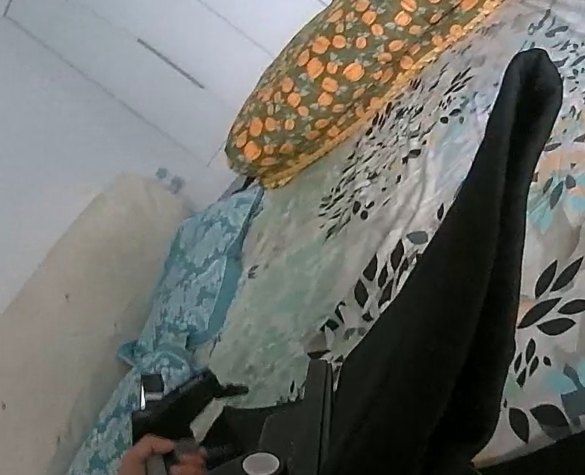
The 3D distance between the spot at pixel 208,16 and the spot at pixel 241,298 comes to 1.9 m.
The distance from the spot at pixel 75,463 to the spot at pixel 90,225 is 0.9 m.
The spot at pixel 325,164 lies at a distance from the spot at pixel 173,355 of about 0.7 m.
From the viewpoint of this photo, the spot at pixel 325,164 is 1.3 m away.
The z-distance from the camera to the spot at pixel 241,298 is 1.1 m.
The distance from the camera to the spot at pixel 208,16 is 2.4 m.
